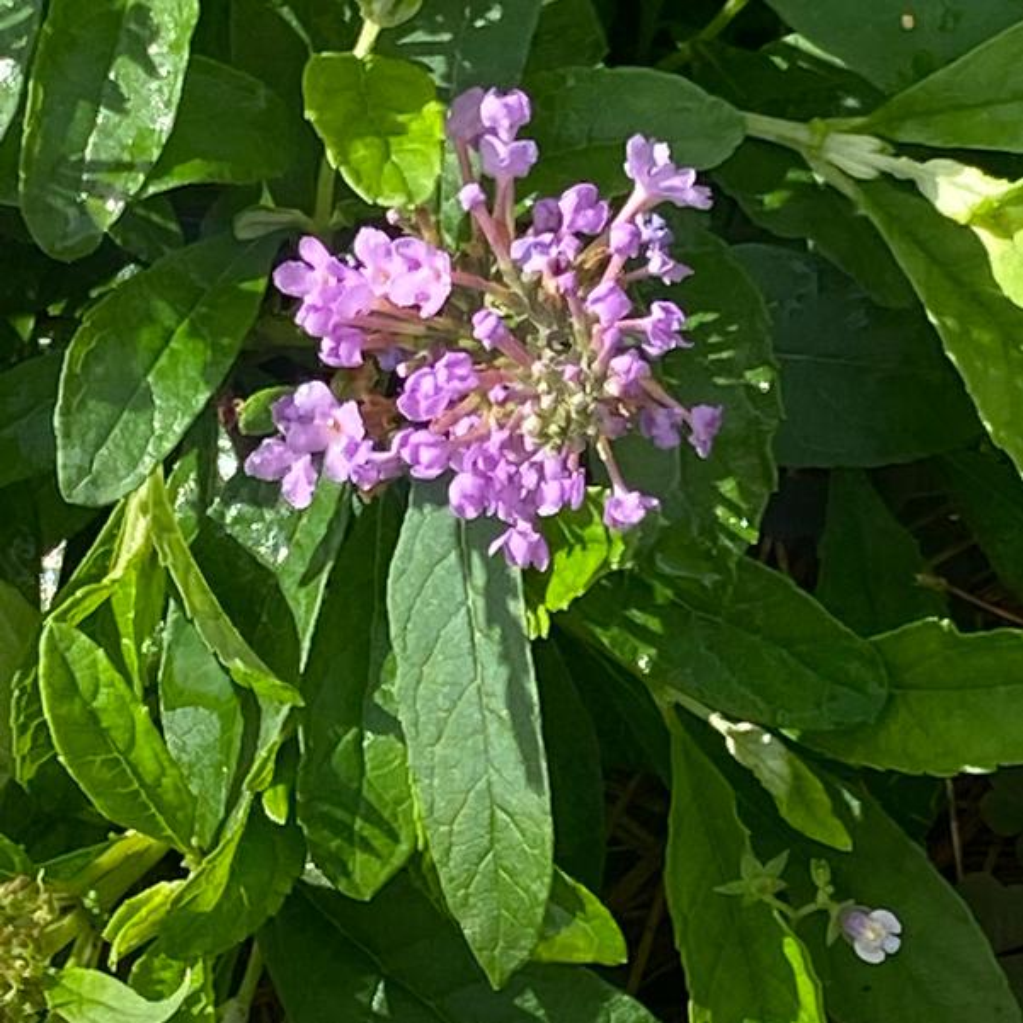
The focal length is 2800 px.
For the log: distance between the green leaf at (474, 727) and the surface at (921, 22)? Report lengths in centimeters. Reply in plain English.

The distance from the green leaf at (474, 727) to the surface at (921, 22) is 11.7 centimeters.

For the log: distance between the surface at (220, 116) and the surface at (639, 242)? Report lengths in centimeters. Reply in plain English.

The distance from the surface at (220, 116) to the surface at (639, 242) is 6.1 centimeters.

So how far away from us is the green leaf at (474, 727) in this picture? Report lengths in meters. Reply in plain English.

The distance between the lens and the green leaf at (474, 727) is 0.362 meters.

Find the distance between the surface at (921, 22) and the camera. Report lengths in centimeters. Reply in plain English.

The distance from the camera to the surface at (921, 22) is 38.9 centimeters.

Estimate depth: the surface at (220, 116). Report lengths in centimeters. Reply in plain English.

In this image, the depth of the surface at (220, 116) is roughly 36.1 centimeters.

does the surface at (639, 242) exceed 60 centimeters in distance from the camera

No

